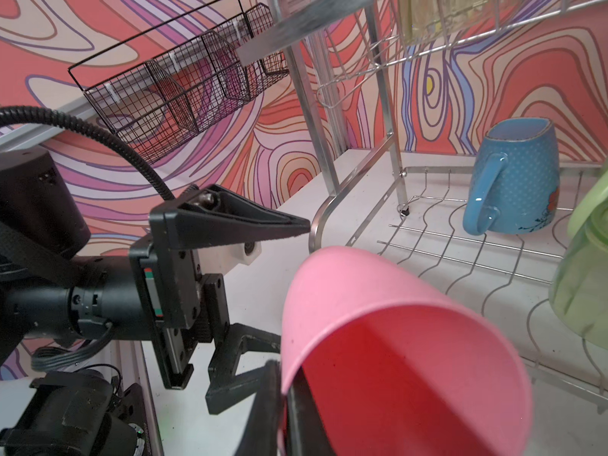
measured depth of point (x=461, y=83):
530 mm
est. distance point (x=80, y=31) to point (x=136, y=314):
516 mm
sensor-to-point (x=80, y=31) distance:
392 mm
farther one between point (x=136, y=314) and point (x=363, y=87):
Point (x=363, y=87)
